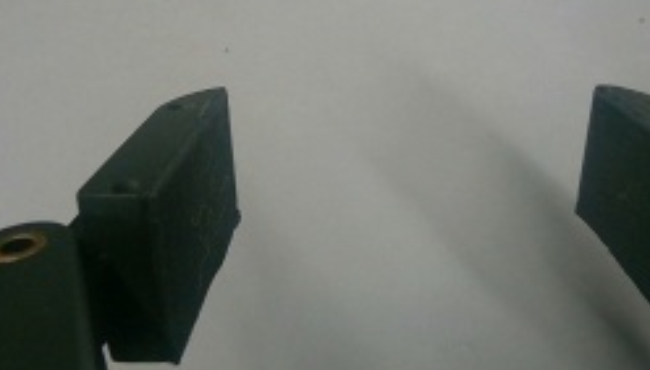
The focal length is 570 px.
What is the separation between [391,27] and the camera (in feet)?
0.518

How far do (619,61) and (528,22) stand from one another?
0.083 ft

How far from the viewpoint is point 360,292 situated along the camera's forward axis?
0.138 metres

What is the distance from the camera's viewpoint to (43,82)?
20.8cm

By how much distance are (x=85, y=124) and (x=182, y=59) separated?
0.040 metres

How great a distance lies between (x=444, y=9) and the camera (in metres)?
0.153

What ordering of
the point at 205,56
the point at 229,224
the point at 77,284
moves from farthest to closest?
the point at 205,56, the point at 229,224, the point at 77,284

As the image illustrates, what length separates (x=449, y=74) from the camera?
0.480 feet

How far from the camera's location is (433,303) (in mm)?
131

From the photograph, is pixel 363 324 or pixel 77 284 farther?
pixel 363 324

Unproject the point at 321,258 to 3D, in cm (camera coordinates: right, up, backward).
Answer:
(-0.1, -1.8, -14.5)

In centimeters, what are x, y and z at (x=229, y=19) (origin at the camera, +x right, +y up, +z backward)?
(-3.1, 5.3, -18.3)

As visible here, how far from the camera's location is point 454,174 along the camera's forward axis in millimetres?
138

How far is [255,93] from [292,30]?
2.3 cm

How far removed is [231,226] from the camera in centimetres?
10.6

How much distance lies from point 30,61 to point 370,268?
0.156m

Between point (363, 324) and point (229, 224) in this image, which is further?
point (363, 324)

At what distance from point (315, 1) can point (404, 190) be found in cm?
6.8

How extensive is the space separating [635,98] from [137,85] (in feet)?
0.498

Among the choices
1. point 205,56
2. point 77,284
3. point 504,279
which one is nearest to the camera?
point 77,284

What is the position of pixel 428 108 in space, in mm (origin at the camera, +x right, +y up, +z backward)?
(27, 20, -146)

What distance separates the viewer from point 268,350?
0.143 meters
